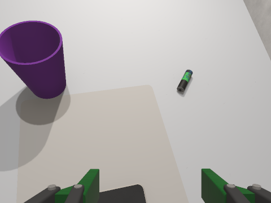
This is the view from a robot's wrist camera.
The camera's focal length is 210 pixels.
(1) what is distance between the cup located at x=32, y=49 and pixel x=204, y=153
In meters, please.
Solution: The distance is about 0.325 meters.
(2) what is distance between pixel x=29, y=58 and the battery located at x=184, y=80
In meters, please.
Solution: The distance is about 0.273 meters.
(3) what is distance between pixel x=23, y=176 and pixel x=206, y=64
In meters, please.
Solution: The distance is about 0.386 meters.
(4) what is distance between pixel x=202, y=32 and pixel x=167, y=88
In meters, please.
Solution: The distance is about 0.198 meters.
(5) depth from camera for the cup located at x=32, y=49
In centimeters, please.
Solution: The cup located at x=32, y=49 sits about 33.6 centimeters away.
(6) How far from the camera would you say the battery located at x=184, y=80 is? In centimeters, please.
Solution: Approximately 39.3 centimeters.
